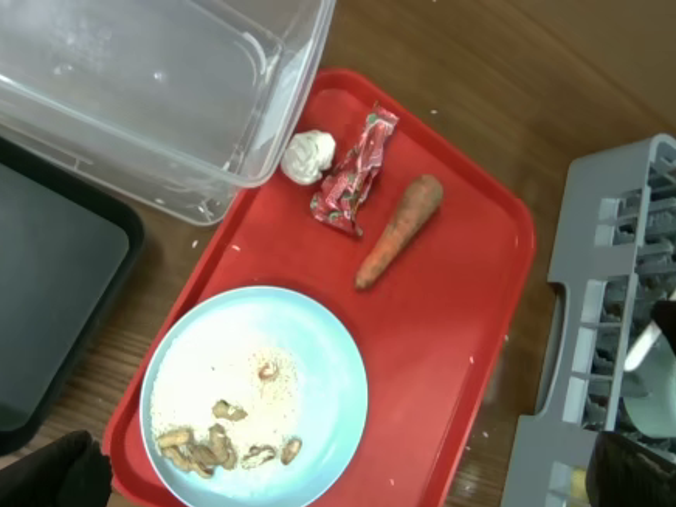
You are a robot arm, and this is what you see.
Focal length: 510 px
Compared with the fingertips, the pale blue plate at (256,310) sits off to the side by eight centimetres to the left.
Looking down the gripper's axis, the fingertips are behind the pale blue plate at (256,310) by twenty-nine centimetres.
